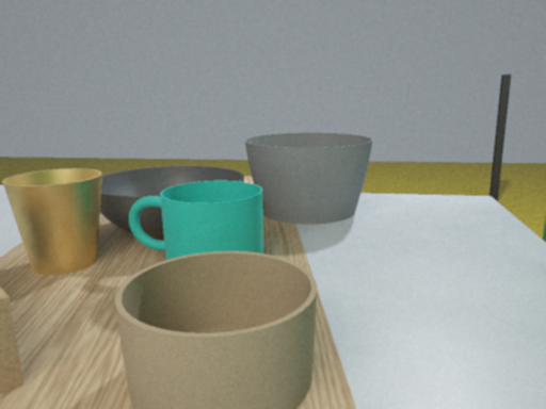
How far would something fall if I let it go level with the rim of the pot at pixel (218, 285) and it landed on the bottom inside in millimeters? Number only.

55

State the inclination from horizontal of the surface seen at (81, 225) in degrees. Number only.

82

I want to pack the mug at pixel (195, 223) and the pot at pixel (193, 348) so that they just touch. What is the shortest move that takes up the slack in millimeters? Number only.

69

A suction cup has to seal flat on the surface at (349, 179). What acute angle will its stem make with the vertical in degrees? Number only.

78

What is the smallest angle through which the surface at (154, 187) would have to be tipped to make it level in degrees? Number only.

60

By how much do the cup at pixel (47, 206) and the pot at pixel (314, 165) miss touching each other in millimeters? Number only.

189

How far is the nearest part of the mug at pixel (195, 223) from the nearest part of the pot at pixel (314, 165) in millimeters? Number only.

99

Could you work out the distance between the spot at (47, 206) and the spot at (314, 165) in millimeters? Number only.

285

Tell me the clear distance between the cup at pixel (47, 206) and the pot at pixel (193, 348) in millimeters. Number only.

159

